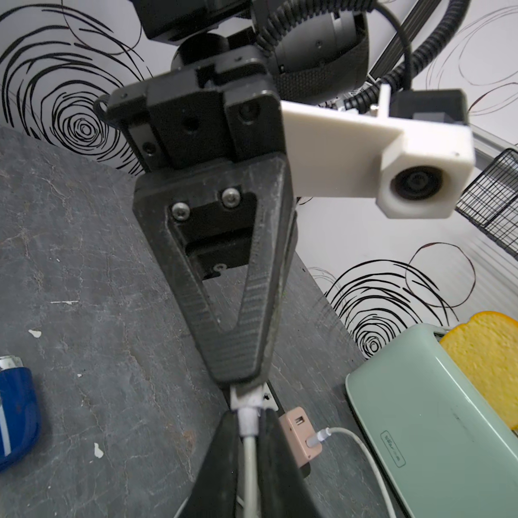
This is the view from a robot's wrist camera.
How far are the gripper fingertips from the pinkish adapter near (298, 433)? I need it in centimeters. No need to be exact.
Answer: 20 centimeters.
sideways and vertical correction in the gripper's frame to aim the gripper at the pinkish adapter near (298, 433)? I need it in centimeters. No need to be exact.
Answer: 4 centimeters to the right, 17 centimeters down.
